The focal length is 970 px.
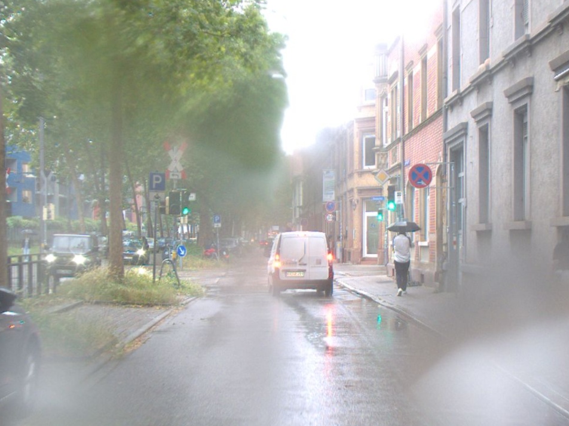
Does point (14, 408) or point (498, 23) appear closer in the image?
point (14, 408)

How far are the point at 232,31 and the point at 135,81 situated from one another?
2.78 metres

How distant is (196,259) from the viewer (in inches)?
2238

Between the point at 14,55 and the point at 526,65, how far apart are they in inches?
376

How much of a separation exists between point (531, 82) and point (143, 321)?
807cm

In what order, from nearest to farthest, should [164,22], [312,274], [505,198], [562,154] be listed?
[562,154], [505,198], [164,22], [312,274]

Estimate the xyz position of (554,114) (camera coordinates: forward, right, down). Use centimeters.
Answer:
(1625, 456, -159)

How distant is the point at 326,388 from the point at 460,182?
625 inches

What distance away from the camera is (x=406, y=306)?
21.0 metres

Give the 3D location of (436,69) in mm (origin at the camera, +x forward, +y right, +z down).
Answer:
(27712, 4349, -3923)

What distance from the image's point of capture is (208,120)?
187 feet

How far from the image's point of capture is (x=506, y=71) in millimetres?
19560

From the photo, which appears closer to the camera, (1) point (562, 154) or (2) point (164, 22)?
(1) point (562, 154)

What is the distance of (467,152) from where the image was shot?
76.1 ft

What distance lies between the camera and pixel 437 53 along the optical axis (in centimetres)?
2753

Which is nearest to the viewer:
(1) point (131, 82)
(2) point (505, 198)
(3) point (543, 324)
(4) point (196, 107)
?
(3) point (543, 324)

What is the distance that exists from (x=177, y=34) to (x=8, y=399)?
1400 centimetres

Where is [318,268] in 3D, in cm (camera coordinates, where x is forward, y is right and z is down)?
(2712, 95, 148)

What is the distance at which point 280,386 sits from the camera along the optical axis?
10058 millimetres

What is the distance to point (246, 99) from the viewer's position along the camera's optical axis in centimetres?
5853

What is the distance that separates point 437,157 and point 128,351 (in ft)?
54.5

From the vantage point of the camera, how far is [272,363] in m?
12.0
